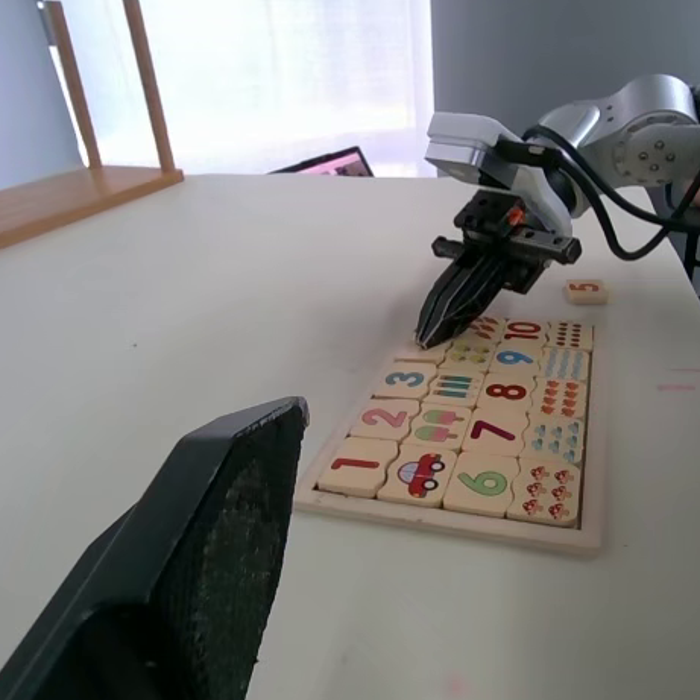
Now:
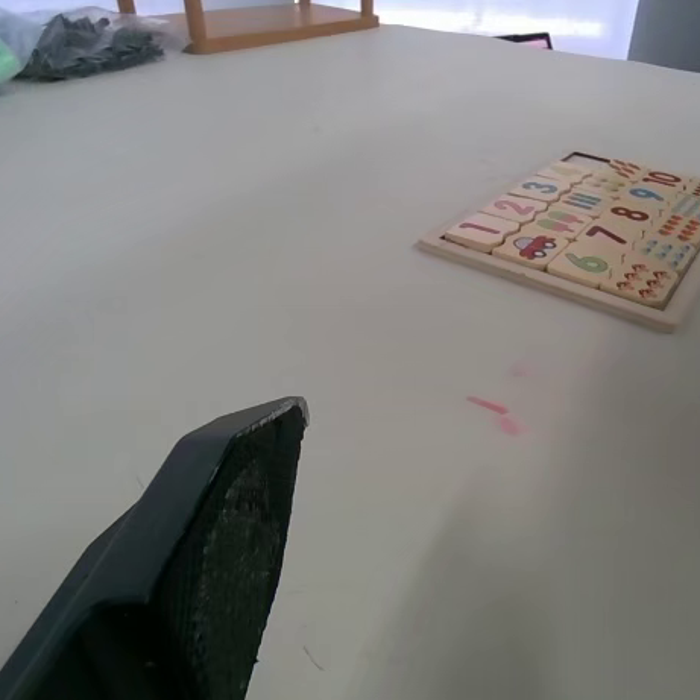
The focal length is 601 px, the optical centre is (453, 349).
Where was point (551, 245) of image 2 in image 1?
[439, 465]
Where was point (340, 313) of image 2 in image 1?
hidden
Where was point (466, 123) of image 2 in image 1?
[305, 298]
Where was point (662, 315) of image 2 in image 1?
[582, 536]
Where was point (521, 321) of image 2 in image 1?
[436, 597]
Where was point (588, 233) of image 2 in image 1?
[472, 434]
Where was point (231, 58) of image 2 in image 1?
[14, 258]
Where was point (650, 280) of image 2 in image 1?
[555, 488]
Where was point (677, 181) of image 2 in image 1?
[538, 330]
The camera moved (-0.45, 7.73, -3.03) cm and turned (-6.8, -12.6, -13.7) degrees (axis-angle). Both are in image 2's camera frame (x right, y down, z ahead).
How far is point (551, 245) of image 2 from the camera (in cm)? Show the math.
In image 1: (439, 465)
Lens distortion: small
With the camera's turn undone = (439, 465) rotated by (6.8, 12.6, 13.7) degrees = (552, 403)
Parallax in y = 403 - 245 = 158 px
Pixels from centre = 403 - 349 = 54 px
Depth = (focal length × move down - pixels from centre × move ahead) / parallax = (601 × 7.73 - 54 × (-3.03)) / 158 = (4645.73 - (-163.62)) / 158 = 4809.35 / 158 = 30.4 cm
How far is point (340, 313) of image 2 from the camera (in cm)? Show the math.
In image 1: hidden, so can't triangulate
Depth by eye ≈ 24.7 cm
